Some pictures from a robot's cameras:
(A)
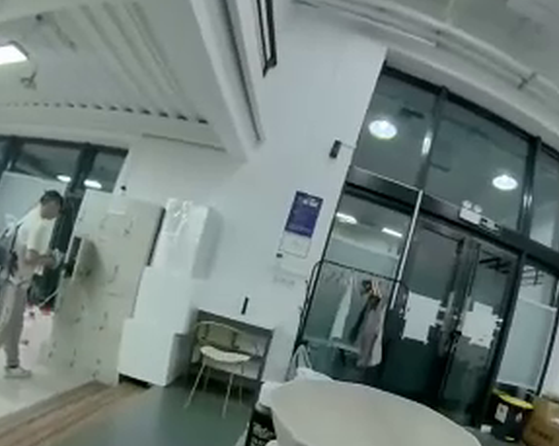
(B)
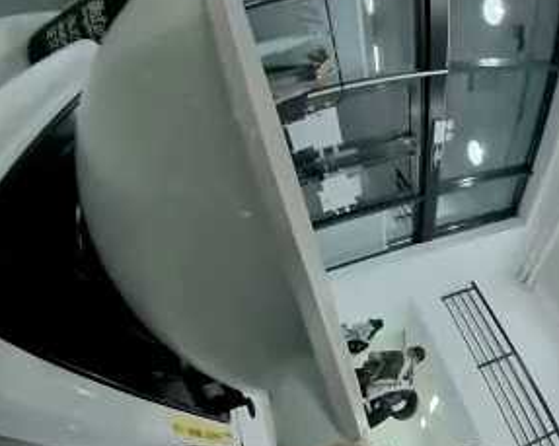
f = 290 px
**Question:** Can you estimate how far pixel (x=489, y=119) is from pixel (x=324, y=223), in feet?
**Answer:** 7.8 ft

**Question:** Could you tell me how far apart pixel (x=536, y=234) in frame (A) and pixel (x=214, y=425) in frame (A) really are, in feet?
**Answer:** 14.2 ft

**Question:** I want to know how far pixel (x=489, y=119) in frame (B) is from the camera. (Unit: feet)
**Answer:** 9.7 ft

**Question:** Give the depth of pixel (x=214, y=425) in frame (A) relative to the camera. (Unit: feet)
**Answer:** 5.7 ft

